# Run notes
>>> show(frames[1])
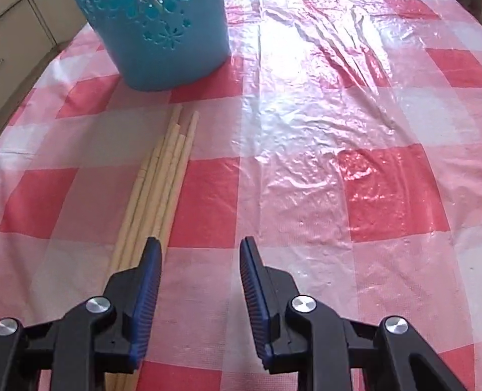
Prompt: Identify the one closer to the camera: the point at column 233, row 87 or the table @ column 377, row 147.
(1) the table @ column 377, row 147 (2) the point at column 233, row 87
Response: (1)

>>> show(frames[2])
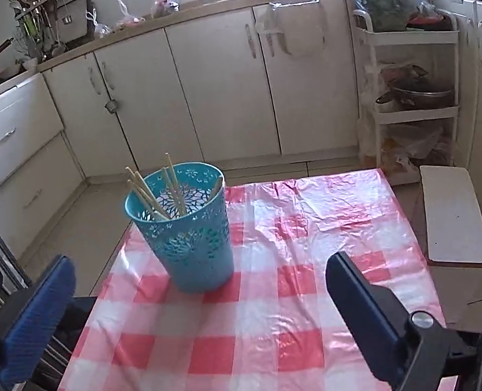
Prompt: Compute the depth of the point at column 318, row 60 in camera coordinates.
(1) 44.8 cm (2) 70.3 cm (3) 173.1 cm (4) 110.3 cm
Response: (4)

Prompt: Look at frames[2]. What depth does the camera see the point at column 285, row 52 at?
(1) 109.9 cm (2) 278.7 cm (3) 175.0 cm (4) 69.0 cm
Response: (1)

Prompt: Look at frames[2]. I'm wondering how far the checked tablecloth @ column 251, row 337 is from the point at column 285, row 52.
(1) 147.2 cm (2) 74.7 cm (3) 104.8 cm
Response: (3)

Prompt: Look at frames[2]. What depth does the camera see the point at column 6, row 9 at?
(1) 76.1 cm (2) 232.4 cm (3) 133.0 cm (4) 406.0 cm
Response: (3)

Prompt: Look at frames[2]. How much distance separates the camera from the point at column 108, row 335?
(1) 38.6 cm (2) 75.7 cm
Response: (1)

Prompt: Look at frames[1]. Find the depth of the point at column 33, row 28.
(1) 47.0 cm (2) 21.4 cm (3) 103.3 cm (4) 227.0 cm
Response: (3)

